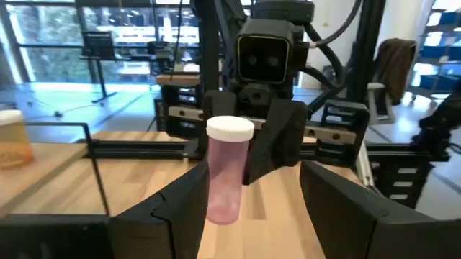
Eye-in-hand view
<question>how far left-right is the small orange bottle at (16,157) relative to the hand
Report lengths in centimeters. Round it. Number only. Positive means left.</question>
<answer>29</answer>
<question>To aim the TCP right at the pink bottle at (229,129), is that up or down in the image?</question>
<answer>up</answer>
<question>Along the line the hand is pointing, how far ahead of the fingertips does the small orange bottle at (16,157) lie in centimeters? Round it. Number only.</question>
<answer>17</answer>
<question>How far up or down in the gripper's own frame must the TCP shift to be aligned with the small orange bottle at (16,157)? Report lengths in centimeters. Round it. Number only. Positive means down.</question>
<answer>8</answer>
